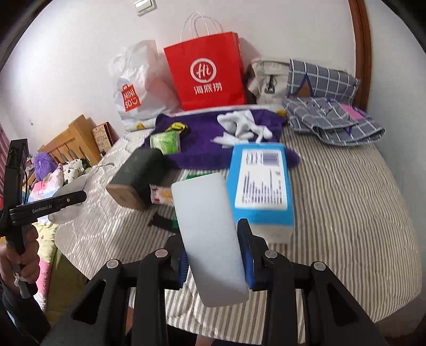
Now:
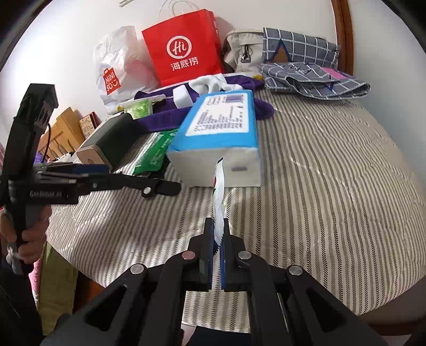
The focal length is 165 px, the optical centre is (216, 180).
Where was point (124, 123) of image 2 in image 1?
[154, 160]
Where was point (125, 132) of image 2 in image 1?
[155, 168]
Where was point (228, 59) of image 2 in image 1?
[251, 87]
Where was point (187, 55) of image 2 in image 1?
[211, 80]
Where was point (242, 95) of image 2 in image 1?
[277, 154]
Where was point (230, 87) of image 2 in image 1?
[259, 130]
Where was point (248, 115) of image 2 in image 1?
[285, 186]
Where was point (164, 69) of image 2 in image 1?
[187, 91]
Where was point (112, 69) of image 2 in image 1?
[132, 86]
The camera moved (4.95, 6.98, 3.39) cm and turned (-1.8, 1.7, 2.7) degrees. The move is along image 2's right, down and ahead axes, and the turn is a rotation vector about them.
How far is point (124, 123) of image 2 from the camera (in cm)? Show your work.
Match in image 1: (154, 160)
Lens distortion: too large to triangulate
Depth ≈ 27.6 cm
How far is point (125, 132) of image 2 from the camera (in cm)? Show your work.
Match in image 1: (155, 168)
Lens distortion: too large to triangulate
Depth ≈ 28.1 cm
